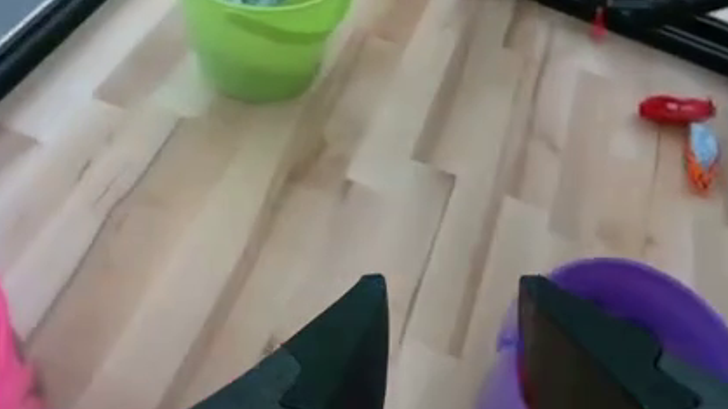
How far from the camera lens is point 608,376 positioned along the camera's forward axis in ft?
0.220

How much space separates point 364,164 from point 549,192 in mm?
166

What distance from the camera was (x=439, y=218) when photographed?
46.1 cm

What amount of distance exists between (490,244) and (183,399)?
0.252 m

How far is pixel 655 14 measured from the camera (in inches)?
23.58

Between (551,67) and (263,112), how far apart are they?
11.93 inches

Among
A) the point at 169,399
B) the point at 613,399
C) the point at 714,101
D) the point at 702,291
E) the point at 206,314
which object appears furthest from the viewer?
the point at 714,101

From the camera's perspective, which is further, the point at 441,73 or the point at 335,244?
the point at 441,73

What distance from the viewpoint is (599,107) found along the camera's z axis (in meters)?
0.560

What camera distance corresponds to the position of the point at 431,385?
0.388 meters

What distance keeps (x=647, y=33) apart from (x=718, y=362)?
1.419 feet

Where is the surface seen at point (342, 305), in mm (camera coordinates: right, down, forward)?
(-3, 16, 91)

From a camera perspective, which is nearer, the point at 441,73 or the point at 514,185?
the point at 514,185

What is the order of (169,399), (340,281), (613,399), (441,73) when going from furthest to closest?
(441,73)
(340,281)
(169,399)
(613,399)

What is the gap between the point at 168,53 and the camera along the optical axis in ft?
1.671

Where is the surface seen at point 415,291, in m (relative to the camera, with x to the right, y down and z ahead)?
(0.039, 0.065, 0.423)

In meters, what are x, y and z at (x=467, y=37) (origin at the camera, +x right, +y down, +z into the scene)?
(0.109, -0.175, 0.584)

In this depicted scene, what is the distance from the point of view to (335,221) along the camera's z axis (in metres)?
0.446

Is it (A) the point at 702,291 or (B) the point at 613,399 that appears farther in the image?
(A) the point at 702,291

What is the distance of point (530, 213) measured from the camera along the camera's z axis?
0.477 metres

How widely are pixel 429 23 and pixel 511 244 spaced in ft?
0.859

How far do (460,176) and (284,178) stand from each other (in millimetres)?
150

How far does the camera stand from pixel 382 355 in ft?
0.301
